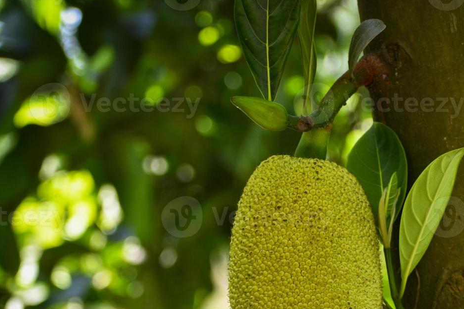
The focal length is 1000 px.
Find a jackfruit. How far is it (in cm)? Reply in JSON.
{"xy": [305, 281], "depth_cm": 92.0}
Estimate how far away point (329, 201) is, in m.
0.937
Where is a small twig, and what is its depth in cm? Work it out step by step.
Pixel: (341, 93)
Endpoints: (296, 130), (381, 59)
Size in pixels = sqrt((381 - 296)^2 + (130 - 59)^2) = 111 px
Actual size ≈ 10.6 cm
Depth = focal length * actual size / size in pixels = 1000 * 10.6 / 111 = 95.5 cm
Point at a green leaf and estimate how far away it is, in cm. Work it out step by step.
Pixel: (425, 209)
Endpoints: (400, 294), (452, 150)
Size in pixels = sqrt((452 - 400)^2 + (294 - 150)^2) = 153 px
Actual size ≈ 14.5 cm
Depth = focal length * actual size / size in pixels = 1000 * 14.5 / 153 = 94.8 cm
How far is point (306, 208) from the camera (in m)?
0.937
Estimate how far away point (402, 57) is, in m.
0.977
